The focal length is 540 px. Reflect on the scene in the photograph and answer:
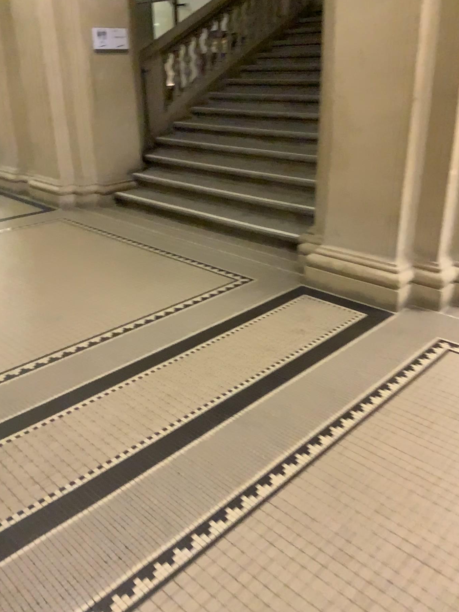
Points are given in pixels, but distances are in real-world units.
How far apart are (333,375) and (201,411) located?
2.31ft

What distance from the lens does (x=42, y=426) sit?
93.8 inches

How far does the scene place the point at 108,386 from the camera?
267 centimetres

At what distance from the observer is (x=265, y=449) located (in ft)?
7.23

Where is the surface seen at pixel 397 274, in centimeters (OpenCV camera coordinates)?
(105, -20, 338)

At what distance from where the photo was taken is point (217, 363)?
2866 mm

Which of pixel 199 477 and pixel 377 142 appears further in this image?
pixel 377 142

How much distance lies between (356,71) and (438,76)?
1.50 ft

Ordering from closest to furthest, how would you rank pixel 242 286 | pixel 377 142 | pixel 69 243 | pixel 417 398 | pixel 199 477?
pixel 199 477, pixel 417 398, pixel 377 142, pixel 242 286, pixel 69 243

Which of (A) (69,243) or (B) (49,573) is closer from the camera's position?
(B) (49,573)

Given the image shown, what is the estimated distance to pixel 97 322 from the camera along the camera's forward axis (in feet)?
10.9

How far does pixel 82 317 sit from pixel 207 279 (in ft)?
3.24

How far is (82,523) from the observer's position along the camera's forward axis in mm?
1863

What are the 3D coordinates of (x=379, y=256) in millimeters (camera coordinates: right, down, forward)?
(970, -319, 3473)

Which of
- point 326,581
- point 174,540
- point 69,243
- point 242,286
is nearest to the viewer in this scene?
point 326,581

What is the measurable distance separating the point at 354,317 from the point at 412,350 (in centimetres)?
49

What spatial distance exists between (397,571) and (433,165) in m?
2.36

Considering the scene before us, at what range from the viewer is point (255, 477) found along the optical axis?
6.76 feet

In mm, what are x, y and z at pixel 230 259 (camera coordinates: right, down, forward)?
(4, -383, 4406)

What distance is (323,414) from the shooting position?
2.41m

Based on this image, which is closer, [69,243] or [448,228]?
[448,228]

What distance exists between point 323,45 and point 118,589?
305 cm

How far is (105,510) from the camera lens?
6.30 feet
